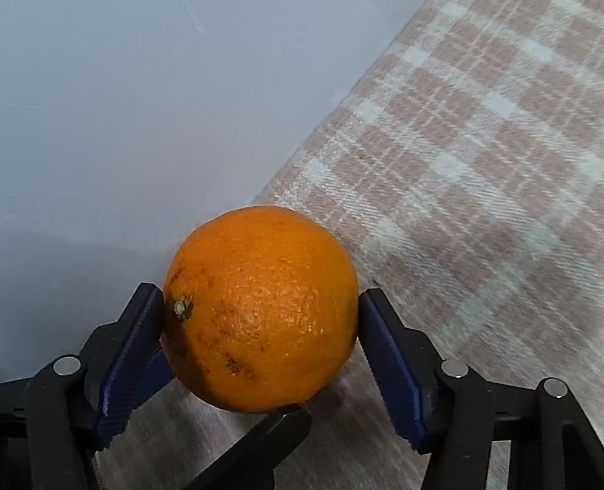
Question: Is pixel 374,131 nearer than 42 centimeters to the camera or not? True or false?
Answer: True.

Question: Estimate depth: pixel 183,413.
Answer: About 22.8 centimeters.

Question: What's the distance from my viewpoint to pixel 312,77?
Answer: About 21.0 centimeters.

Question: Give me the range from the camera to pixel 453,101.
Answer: About 19.2 centimeters.

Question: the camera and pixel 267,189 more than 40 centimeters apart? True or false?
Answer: False.

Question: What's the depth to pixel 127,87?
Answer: About 15.7 centimeters.

